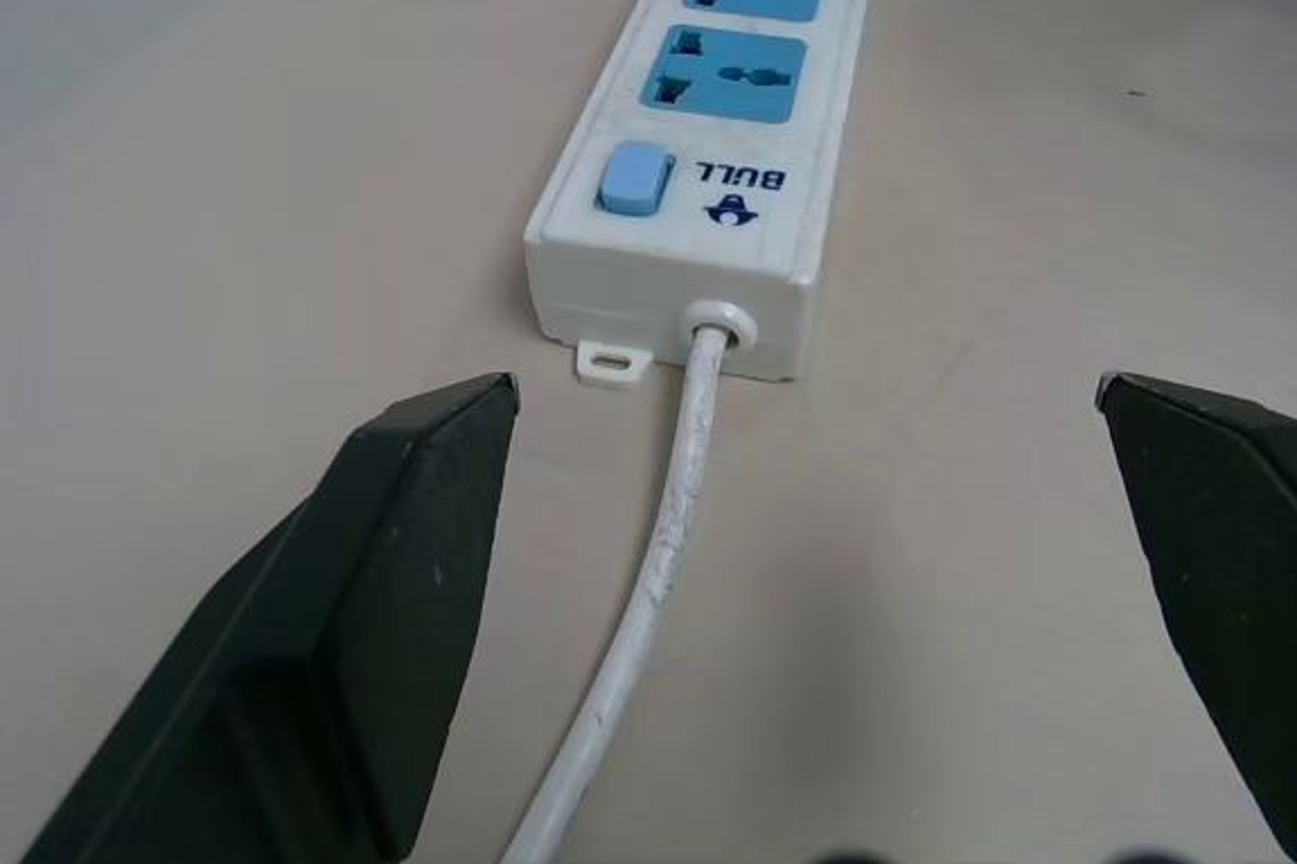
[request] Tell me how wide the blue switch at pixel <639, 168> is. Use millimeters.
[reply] 12 mm
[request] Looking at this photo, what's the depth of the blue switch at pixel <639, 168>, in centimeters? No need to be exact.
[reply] 17 cm
